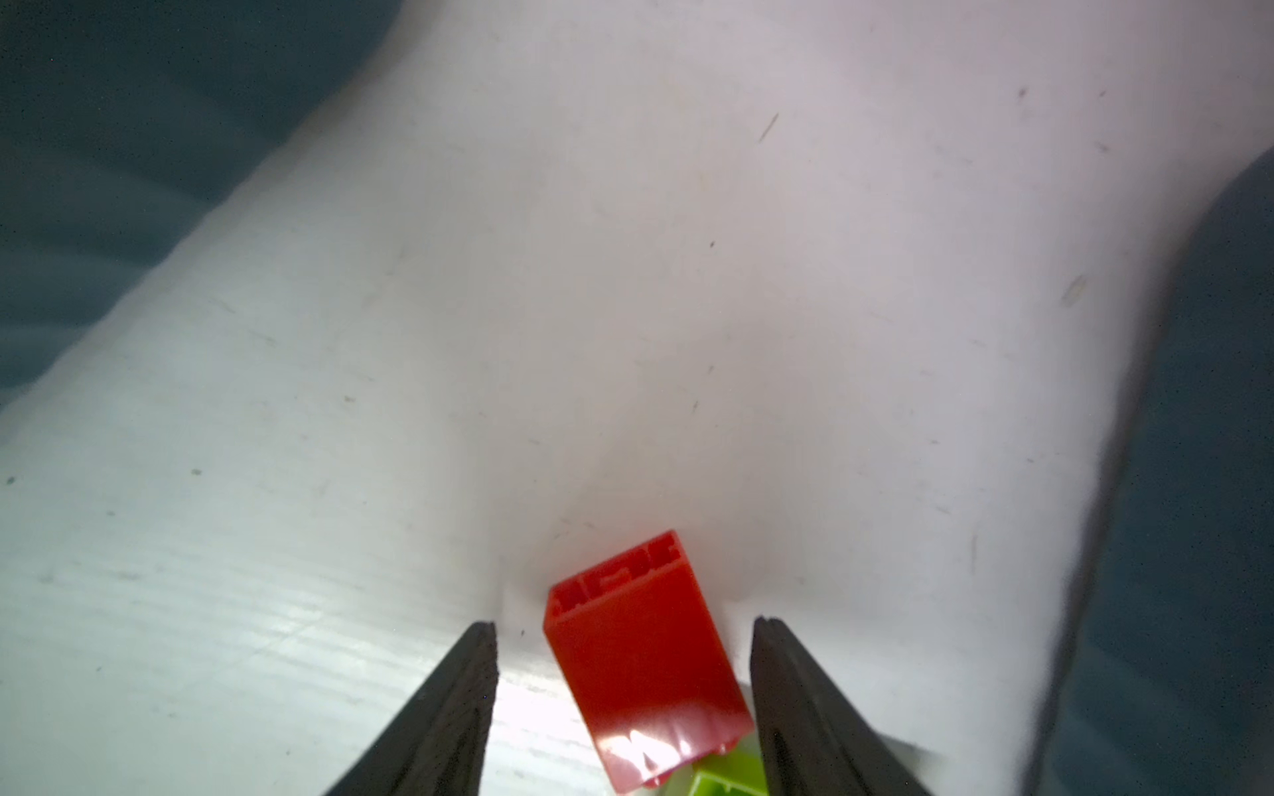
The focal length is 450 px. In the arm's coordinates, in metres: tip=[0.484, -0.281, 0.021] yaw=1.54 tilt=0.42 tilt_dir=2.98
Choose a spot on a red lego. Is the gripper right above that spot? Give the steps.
Red lego: at (641, 662)
Going straight down, the gripper lands at: (624, 651)
Error right in the picture ≈ 0.003 m
Error up in the picture ≈ 0.000 m
Picture right, in the arm's axes = (cos(yaw), sin(yaw)) = (cos(1.54), sin(1.54)) = (0.031, 1.000)
Picture up, in the arm's axes = (-sin(yaw), cos(yaw)) = (-1.000, 0.031)
Move = error right * picture right + error up * picture up = 0.003 * (0.031, 1.000) + 0.000 * (-1.000, 0.031) = (0.000, 0.003) m
New position = tip + move = (0.484, -0.281) + (0.000, 0.003) = (0.484, -0.278) m
Distance to move = sqrt(0.000^2 + 0.003^2) = 0.003 m
Lined up (within 0.02 m)? 0.003 < 0.02, so yes
